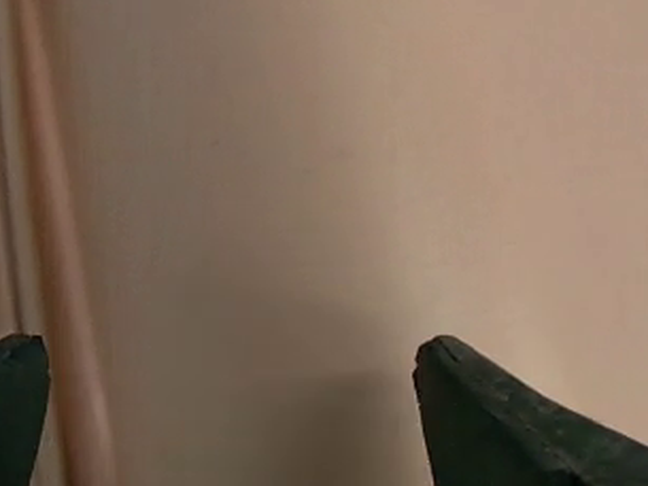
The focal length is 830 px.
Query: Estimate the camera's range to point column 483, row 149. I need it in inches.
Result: Estimated at 8.0 in.
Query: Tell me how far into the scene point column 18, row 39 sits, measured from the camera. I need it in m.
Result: Roughly 0.213 m from the viewpoint.
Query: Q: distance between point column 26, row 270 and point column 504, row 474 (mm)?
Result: The distance is about 147 mm.
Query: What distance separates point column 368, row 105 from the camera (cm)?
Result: The depth is 18.5 cm.
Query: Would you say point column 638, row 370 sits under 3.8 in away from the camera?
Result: No.
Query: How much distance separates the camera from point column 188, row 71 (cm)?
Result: The depth is 18.9 cm.
